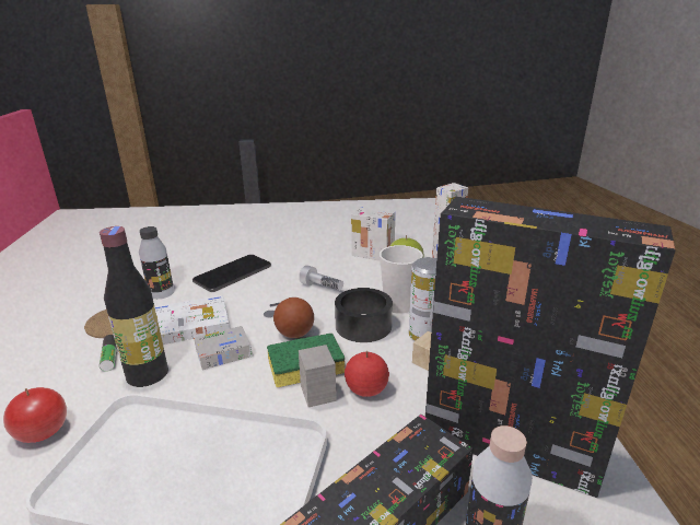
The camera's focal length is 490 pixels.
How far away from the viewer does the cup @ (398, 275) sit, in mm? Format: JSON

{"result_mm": 828}

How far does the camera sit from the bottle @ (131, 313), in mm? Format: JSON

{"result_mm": 653}

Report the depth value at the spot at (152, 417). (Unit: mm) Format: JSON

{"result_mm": 647}

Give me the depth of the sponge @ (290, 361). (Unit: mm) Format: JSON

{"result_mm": 706}

